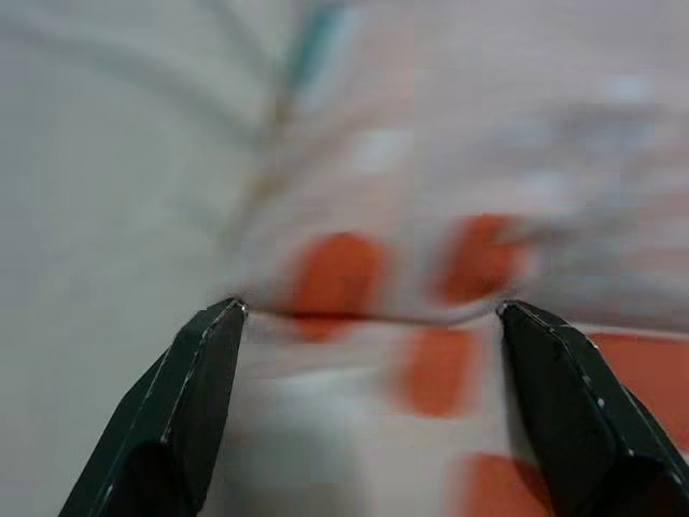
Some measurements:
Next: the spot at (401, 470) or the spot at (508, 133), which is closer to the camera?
The spot at (401, 470)
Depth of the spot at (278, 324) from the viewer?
About 0.106 metres
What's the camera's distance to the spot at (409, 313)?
About 0.101 metres
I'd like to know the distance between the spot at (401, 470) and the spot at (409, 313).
About 0.033 metres
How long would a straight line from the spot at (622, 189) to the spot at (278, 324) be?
About 0.096 metres
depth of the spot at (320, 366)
About 0.095 metres
